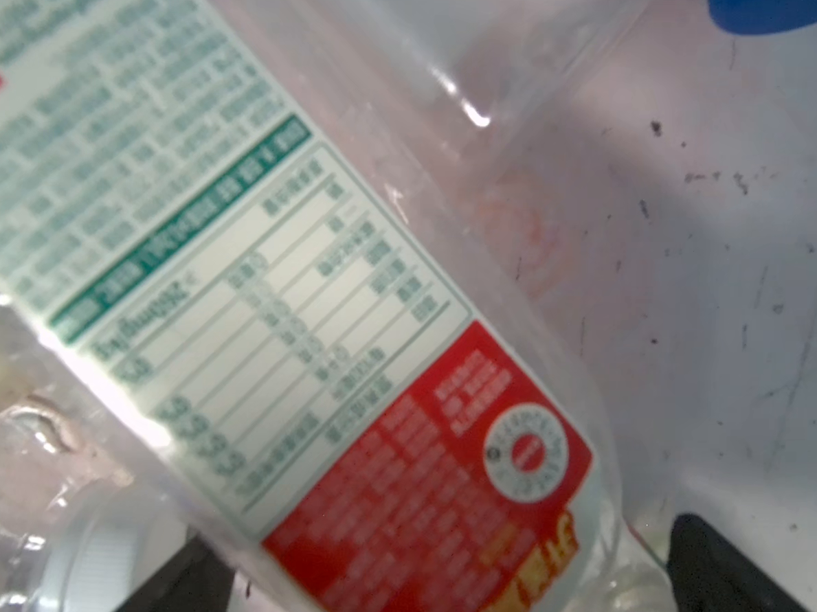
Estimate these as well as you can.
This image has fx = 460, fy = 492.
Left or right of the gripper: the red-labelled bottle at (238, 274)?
left
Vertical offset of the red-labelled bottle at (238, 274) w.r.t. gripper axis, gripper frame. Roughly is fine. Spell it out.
up by sixty millimetres
